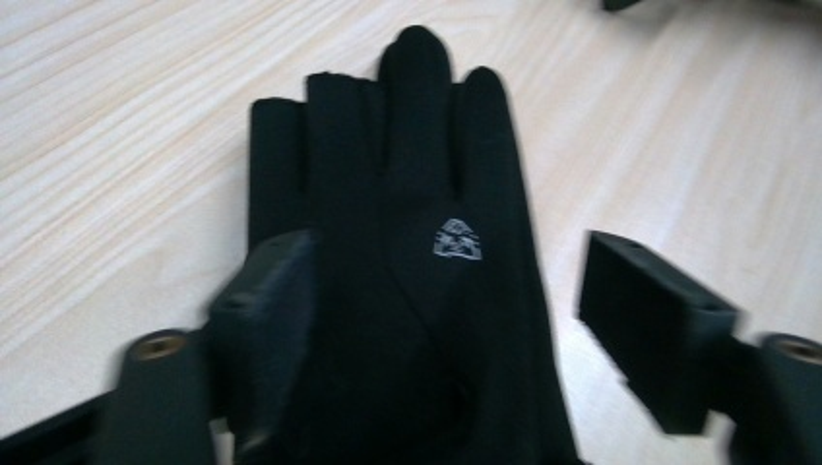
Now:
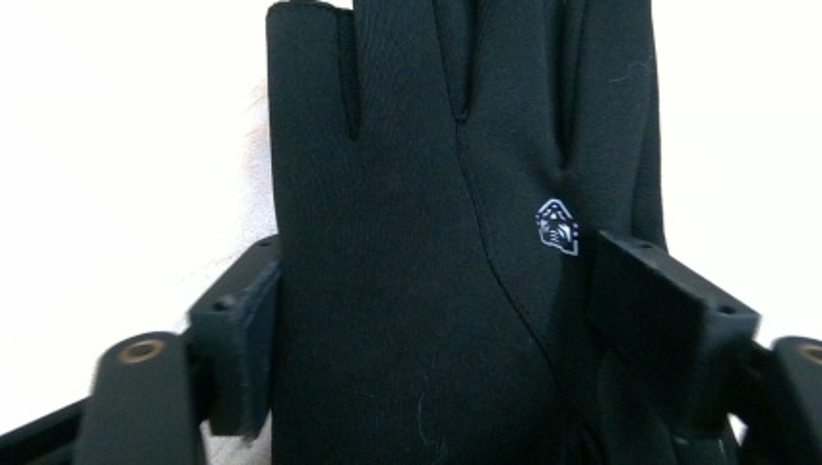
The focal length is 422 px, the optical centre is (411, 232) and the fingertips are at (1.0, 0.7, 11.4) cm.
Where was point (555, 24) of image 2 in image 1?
[447, 122]
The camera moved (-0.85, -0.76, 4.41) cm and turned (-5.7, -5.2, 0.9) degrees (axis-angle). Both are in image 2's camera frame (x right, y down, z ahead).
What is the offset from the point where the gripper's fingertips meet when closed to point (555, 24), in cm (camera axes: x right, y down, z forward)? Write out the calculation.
Match in image 1: (447, 122)
Lens distortion: small
With the camera's turn undone = (447, 122) rotated by (5.7, 5.2, -0.9) degrees = (486, 73)
Shift in x = 486 - 555 = -69 px
Pixels from centre = 486 - 411 = 75 px
Depth = (focal length · move right - pixels from centre · move ahead) / shift = (422 · (-0.85) - 75 · 4.41) / (-69) = (-358.7 - 330.75) / (-69) = -689.45 / (-69) = 10.0 cm
Right of the camera = (x - centre x) · depth / focal length = (555 - 411) · 10.0 / 422 = 3.4 cm
Down from the camera = (y - centre y) · depth / focal length = (24 - 232) · 10.0 / 422 = -4.9 cm
Offset = (right, down, depth) - fingertips = (3.4, -4.9, 10.0) - (1.0, 0.7, 11.4) = (2.4, -5.6, -1.4) cm
Would the fingertips close on that exact spot? no
